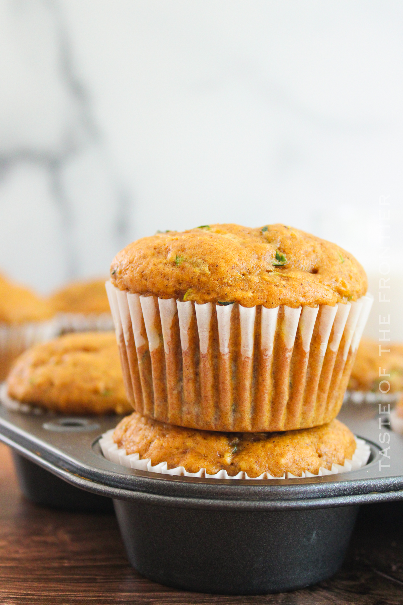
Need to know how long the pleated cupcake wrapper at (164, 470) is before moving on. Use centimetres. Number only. 7.1
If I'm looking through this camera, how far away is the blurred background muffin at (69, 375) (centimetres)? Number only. 30.3
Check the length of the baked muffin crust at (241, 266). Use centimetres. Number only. 6.5
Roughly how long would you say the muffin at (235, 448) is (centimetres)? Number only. 7.0
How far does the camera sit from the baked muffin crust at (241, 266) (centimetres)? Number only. 21.7
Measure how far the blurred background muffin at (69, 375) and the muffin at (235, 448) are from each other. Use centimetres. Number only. 9.7
